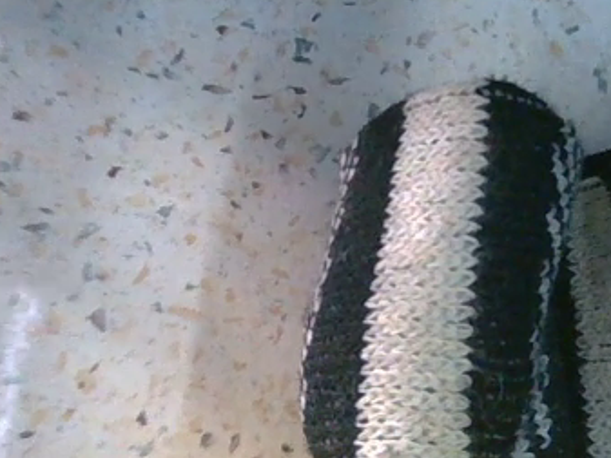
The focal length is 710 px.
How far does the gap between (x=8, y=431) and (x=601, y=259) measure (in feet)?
0.311

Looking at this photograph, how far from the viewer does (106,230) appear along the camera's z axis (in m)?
0.124

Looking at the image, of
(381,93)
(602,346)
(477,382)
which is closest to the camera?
(477,382)

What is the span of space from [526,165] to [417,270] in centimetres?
1.8

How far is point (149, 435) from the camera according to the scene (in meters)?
0.113

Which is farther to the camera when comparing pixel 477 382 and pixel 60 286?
pixel 60 286

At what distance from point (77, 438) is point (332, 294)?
0.176ft

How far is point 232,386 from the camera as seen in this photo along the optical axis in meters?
0.115

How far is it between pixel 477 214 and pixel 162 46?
78 millimetres

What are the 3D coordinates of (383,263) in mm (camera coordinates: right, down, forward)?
(9, 4, 80)

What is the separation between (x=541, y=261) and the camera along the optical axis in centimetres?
7.9

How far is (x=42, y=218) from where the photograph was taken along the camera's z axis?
0.409ft

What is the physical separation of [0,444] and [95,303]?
0.025 m

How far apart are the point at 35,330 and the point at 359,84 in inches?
2.71

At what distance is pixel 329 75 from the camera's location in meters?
0.132

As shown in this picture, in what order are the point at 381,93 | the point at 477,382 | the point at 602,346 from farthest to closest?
the point at 381,93 > the point at 602,346 > the point at 477,382

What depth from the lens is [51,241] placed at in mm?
123

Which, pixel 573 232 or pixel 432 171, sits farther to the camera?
pixel 573 232

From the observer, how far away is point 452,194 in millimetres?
80

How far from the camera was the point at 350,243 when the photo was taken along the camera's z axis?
0.085 meters

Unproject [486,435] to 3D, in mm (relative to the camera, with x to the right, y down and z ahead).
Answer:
(19, 22, 72)

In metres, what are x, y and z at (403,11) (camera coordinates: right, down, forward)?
(0.019, -0.042, 0.136)

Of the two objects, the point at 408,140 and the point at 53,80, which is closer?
the point at 408,140
